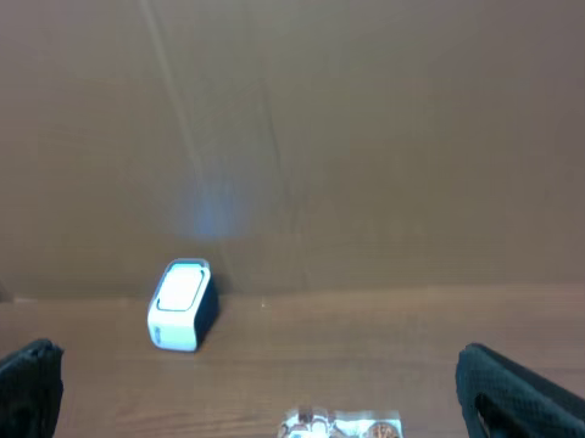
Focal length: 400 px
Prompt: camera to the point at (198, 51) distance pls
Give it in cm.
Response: Close to 55.3 cm.

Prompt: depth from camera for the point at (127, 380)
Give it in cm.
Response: 60.6 cm from the camera.

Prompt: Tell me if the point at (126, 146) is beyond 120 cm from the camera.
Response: no

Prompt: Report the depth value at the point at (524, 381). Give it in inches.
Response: I'd say 3.0 in.

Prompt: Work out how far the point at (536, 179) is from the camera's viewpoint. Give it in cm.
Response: It's about 55.3 cm away.

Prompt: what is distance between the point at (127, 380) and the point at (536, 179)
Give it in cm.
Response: My estimate is 66.8 cm.

